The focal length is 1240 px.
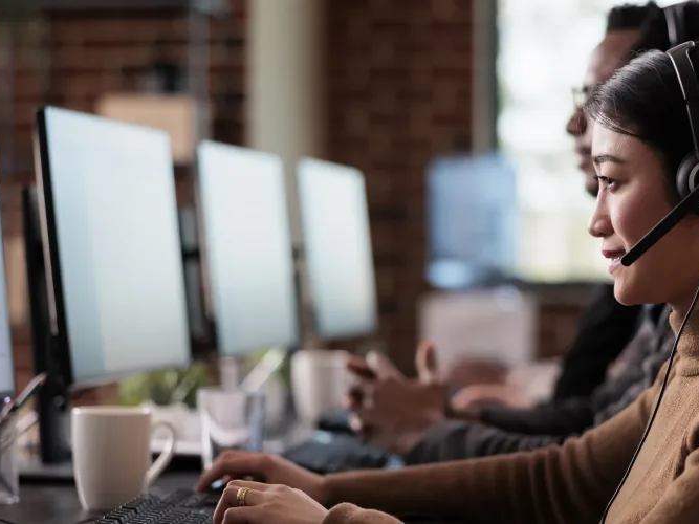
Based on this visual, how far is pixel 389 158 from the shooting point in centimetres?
495

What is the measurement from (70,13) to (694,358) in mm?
3365

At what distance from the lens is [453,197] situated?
15.7ft

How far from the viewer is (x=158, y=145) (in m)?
1.76

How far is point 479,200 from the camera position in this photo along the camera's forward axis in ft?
15.7

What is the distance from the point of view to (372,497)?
129 centimetres

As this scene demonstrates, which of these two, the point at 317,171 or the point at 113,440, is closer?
the point at 113,440

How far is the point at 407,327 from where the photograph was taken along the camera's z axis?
4940 mm

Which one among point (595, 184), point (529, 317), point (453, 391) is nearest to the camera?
point (595, 184)

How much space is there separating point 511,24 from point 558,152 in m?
0.54

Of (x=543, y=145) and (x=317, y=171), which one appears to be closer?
(x=317, y=171)

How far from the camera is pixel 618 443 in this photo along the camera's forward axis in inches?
50.8

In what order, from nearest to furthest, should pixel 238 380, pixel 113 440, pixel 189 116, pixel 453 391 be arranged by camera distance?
1. pixel 113 440
2. pixel 238 380
3. pixel 453 391
4. pixel 189 116

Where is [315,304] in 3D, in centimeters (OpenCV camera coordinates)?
(-7, 8, 243)

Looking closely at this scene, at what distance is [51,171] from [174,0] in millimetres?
2524

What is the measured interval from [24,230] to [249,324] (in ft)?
1.82

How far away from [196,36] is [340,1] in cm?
129

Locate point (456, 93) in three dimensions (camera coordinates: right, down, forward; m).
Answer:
(0.42, -0.67, 4.93)

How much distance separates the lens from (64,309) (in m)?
1.40

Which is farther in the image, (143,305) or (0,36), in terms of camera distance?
(0,36)

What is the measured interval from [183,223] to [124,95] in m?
1.91

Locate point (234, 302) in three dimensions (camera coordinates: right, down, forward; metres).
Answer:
(-0.18, 0.06, 1.98)

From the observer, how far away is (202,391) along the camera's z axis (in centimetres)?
157
